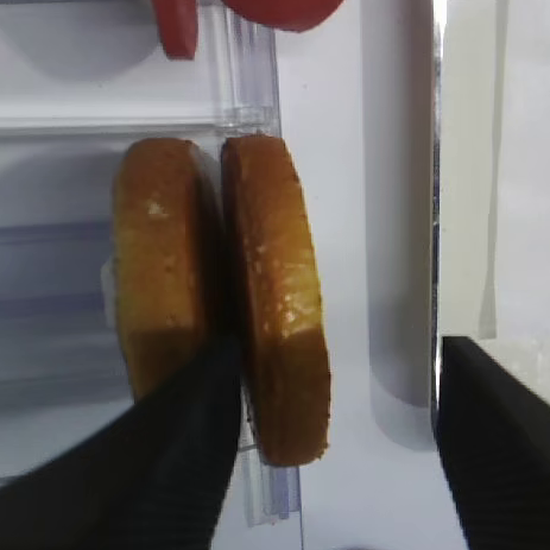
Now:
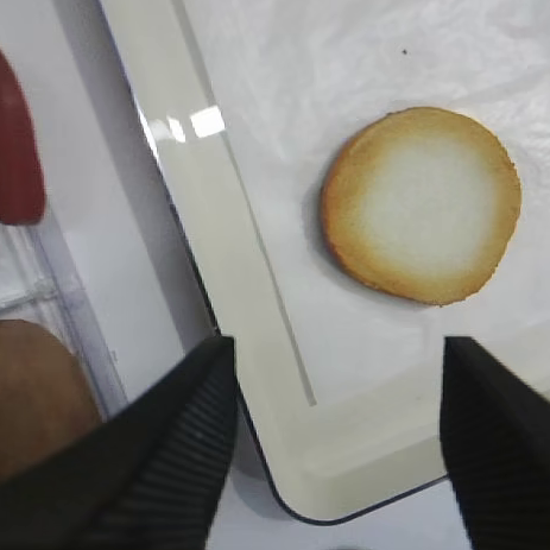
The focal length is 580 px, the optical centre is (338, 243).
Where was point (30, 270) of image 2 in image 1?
[225, 92]
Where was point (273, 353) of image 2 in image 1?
[463, 266]
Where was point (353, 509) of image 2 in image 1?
hidden
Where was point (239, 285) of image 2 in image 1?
[453, 178]
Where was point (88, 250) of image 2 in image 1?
[299, 84]
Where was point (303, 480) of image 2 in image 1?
hidden
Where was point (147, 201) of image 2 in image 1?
[385, 43]
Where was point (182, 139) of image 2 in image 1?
out of view
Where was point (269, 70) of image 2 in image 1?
out of view
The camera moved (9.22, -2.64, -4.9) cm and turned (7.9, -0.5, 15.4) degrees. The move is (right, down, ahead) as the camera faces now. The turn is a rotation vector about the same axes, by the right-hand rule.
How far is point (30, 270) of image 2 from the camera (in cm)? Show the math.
In image 1: (225, 92)
Lens distortion: small
With the camera's turn undone = (225, 92) rotated by (-7.9, 0.5, -15.4) degrees = (208, 208)
Shift in x = 208 - 30 = 178 px
Pixels from centre = 208 - 338 = -130 px
Depth = (focal length * move right - pixels from centre * move ahead) / shift = (580 * 9.22 - (-130) * (-4.9)) / 178 = (5347.6 - 637) / 178 = 4710.6 / 178 = 26.5 cm
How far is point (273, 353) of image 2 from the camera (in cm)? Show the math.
In image 1: (463, 266)
Lens distortion: small
With the camera's turn undone = (463, 266) rotated by (-7.9, 0.5, -15.4) degrees = (482, 311)
Shift in x = 482 - 273 = 209 px
Pixels from centre = 482 - 338 = 144 px
Depth = (focal length * move right - pixels from centre * move ahead) / shift = (580 * 9.22 - 144 * (-4.9)) / 209 = (5347.6 - (-705.6)) / 209 = 6053.2 / 209 = 29.0 cm
